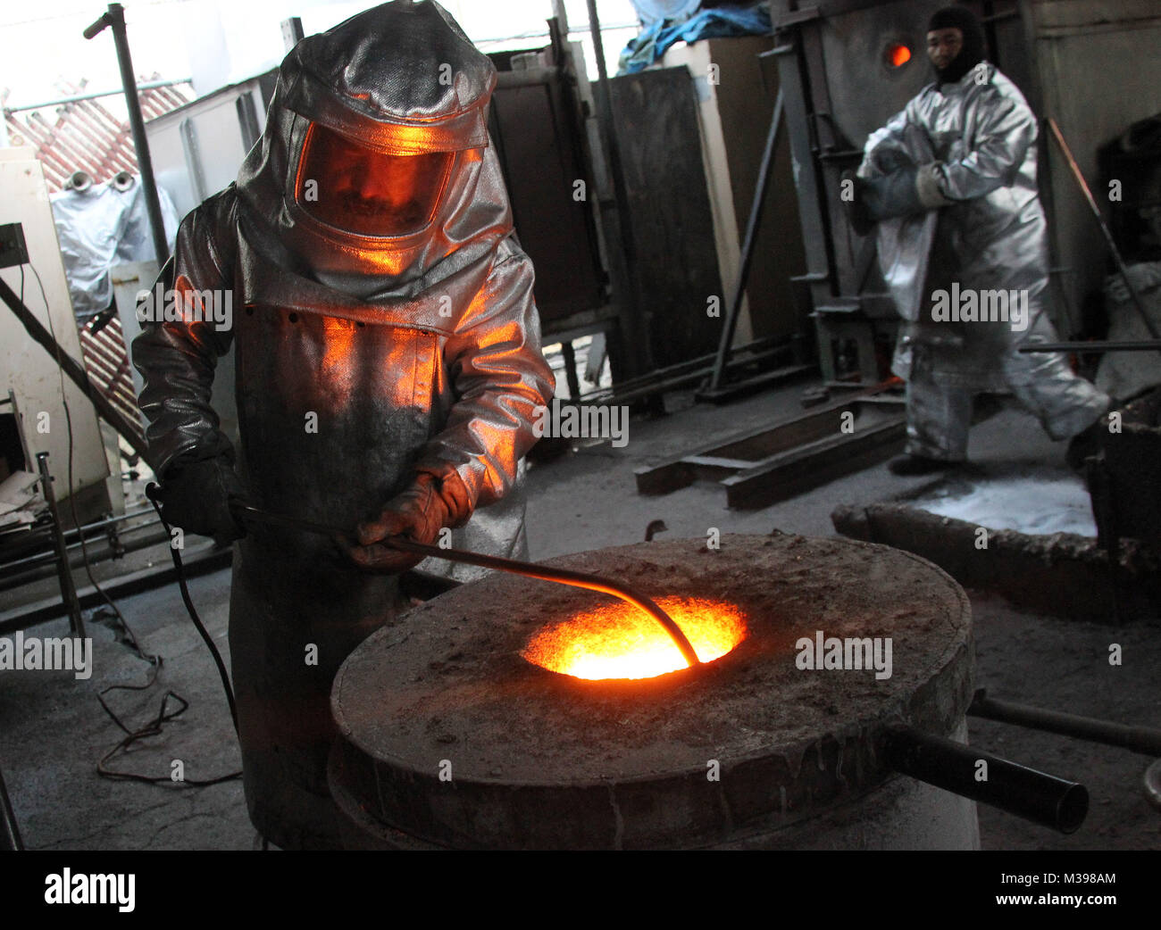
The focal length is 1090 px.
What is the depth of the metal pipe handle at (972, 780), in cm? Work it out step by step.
Edge pixels: (881, 744), (1087, 814)
Physical size ≈ 24.5 cm
Apparent size = √((1087 − 881)² + (814 − 744)²) = 218 px
Depth = focal length × physical size / apparent size = 1090 × 24.5 / 218 = 122.5 cm
